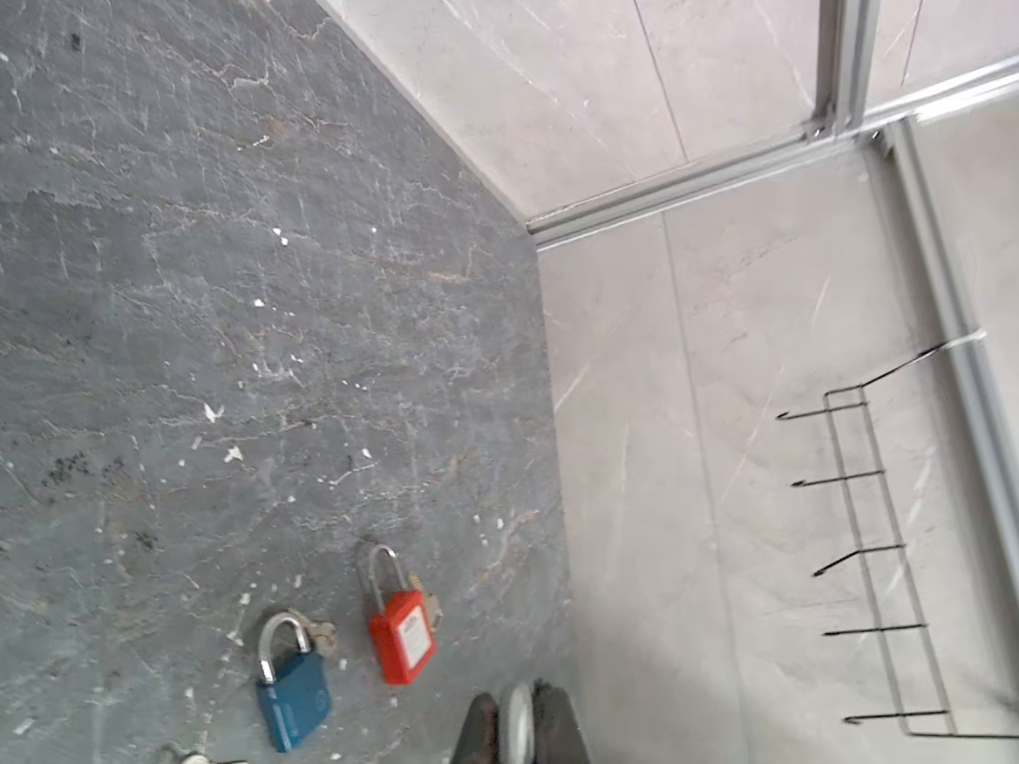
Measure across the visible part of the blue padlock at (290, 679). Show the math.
Real size ≈ 3.6 cm
Edge pixels: (257, 687), (324, 673)
Apparent size = √((324 − 257)² + (687 − 673)²) = 68 px
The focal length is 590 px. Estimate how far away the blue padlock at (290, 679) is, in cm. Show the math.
Depth = focal length × real size / apparent size = 590 × 3.6 / 68 = 31.2 cm
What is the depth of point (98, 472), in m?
0.258
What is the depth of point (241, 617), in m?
0.309
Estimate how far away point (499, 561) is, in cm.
57.7
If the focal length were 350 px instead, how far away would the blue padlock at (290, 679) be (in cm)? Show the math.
Depth = focal length × real size / apparent size = 350 × 3.6 / 68 = 18.5 cm
